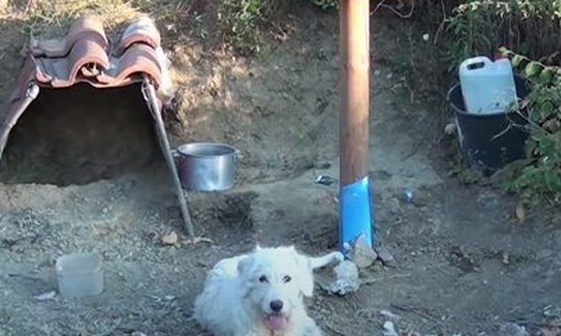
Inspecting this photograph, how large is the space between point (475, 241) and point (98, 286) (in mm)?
2160

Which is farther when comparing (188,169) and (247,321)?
(188,169)

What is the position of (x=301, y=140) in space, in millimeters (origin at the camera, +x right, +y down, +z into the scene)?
(142, -190, 7800)

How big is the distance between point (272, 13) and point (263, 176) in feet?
4.43

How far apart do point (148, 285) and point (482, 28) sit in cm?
287

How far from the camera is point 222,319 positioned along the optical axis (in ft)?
17.9

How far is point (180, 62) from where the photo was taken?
7.93 m

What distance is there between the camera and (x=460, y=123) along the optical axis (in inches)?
279

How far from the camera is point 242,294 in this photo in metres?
5.33

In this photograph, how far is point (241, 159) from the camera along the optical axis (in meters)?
7.60

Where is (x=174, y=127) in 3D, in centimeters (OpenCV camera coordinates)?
(-71, -27, 768)

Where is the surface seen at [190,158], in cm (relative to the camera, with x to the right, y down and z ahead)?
(-56, -6, 705)

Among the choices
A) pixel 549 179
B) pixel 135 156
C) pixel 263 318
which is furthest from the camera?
pixel 135 156

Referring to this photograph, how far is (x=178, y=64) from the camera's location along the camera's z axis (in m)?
7.93

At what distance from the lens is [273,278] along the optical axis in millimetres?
5196

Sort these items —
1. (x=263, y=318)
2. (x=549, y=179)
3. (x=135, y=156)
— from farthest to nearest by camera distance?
(x=135, y=156)
(x=549, y=179)
(x=263, y=318)

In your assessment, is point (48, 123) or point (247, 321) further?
point (48, 123)

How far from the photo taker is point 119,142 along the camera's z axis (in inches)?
298

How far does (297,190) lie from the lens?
7127mm

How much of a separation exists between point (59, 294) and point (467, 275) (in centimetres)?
222

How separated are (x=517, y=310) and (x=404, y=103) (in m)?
2.35

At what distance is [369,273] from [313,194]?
888 millimetres
